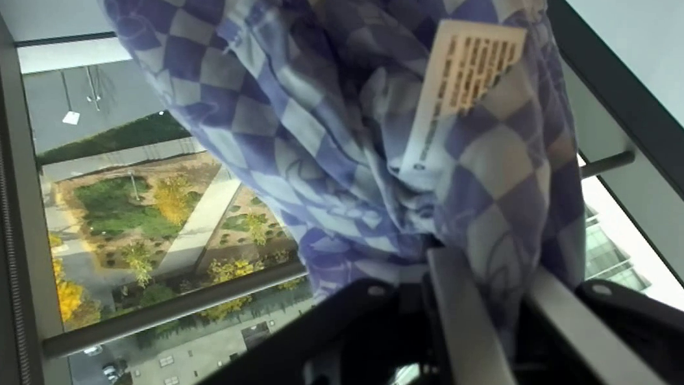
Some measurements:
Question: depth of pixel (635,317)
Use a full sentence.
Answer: The camera is separated from pixel (635,317) by 10.7 centimeters.

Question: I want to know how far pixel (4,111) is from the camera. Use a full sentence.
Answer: Pixel (4,111) lies at roughly 101.4 centimeters from the camera.

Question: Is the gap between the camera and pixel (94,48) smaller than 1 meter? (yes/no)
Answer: No

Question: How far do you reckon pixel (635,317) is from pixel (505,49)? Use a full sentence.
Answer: From pixel (635,317) to pixel (505,49) it is 7.2 centimeters.

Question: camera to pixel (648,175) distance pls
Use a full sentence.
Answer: Pixel (648,175) is at a depth of 128.0 centimeters.

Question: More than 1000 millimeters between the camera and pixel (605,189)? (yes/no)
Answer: Yes

